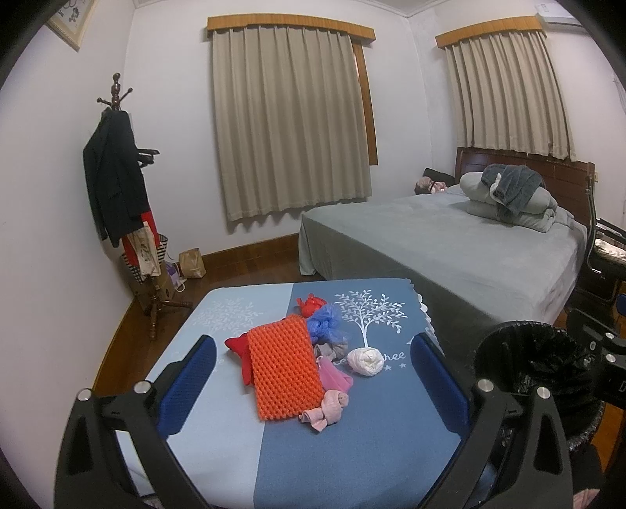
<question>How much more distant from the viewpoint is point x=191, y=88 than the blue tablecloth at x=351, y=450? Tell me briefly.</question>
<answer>Just about 1.285 m.</answer>
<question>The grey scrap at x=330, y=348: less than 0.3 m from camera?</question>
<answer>No</answer>
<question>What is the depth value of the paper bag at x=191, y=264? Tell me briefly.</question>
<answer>2.014 m or so.</answer>
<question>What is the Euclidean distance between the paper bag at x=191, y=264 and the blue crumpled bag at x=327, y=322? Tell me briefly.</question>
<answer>About 1.963 m, straight-line.</answer>
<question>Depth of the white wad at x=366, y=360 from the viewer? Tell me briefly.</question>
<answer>Depth: 0.354 m.</answer>
